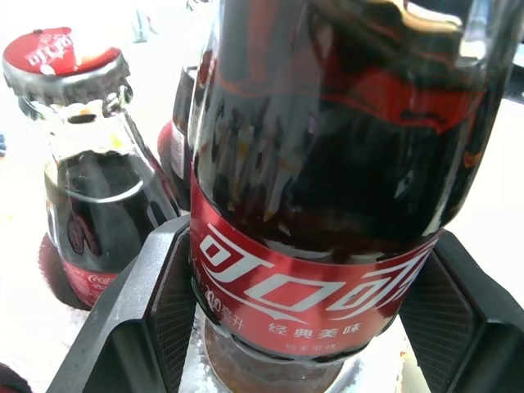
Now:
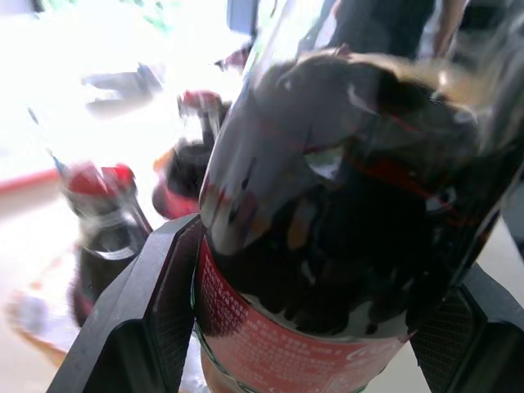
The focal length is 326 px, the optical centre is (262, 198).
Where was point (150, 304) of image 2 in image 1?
on the gripper
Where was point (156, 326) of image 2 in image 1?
on the gripper
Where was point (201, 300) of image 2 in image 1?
on the gripper
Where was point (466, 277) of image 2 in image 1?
on the gripper
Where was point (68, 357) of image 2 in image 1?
on the gripper
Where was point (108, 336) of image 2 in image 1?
on the gripper
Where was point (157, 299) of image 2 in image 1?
on the gripper
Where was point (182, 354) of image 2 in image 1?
on the gripper
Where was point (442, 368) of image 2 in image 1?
on the gripper
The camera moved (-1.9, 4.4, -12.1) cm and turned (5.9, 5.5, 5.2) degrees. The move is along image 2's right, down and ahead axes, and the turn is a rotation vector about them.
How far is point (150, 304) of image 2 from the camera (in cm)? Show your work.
Same point in image 1: it moves with the camera, so can't triangulate
Estimated depth ≈ 5.9 cm
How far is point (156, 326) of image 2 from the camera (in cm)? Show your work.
Same point in image 1: it moves with the camera, so can't triangulate
Estimated depth ≈ 6.0 cm
